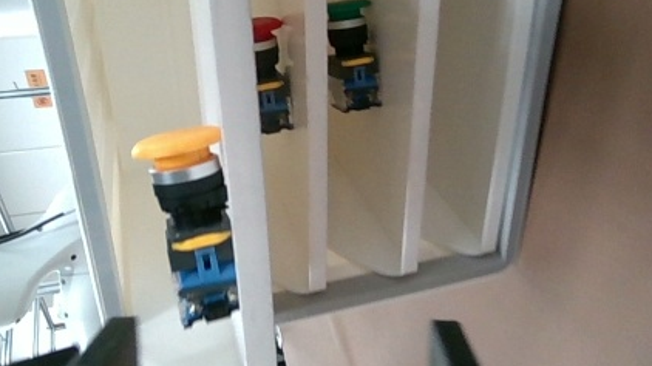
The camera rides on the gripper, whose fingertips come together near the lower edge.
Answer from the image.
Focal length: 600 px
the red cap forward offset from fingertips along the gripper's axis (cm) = 25.0
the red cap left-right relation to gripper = left
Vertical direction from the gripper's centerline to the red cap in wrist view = up
